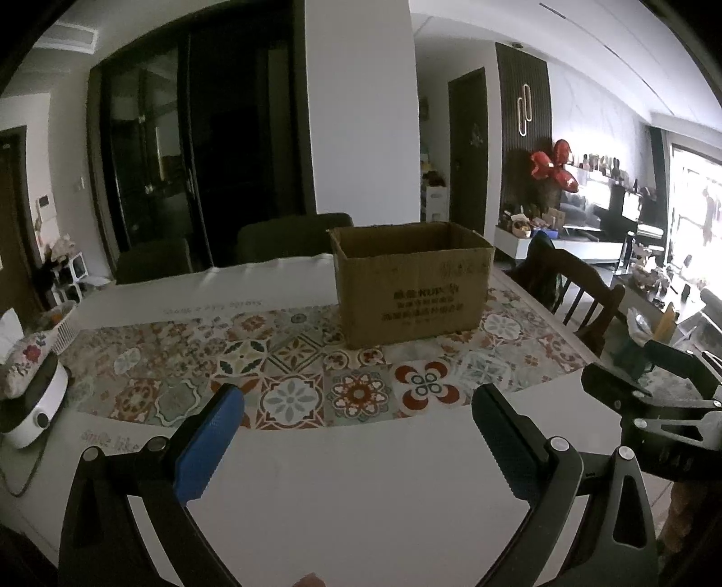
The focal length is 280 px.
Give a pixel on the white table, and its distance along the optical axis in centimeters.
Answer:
(361,487), 23.7 centimeters

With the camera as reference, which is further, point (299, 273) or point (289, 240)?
point (289, 240)

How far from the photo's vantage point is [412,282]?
0.379 meters

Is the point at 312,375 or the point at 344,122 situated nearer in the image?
the point at 312,375

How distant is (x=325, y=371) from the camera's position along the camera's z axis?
39.0cm

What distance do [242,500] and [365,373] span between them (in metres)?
0.235

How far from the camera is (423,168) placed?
141.79 inches

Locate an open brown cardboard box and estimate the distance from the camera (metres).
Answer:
(411, 282), 0.378 metres

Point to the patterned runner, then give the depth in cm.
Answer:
(289, 361), 41.1 cm

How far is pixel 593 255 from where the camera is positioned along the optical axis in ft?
7.341

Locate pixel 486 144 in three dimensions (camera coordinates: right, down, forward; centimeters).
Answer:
(133.4, -169.5, 230.3)

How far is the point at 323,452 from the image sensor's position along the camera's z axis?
275 mm

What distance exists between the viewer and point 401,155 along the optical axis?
1.356m

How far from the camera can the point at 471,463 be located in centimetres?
24.6

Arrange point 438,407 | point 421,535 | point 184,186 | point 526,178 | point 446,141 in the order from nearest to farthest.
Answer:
point 421,535 < point 438,407 < point 184,186 < point 526,178 < point 446,141

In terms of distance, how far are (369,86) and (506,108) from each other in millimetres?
1604

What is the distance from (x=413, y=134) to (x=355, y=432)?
151.9 cm

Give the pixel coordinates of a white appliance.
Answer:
(31, 406)

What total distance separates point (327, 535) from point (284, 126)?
1.725 m

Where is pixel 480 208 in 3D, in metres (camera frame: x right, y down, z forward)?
(1.347, -1.083, 2.715)

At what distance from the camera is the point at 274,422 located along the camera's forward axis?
1.021 ft
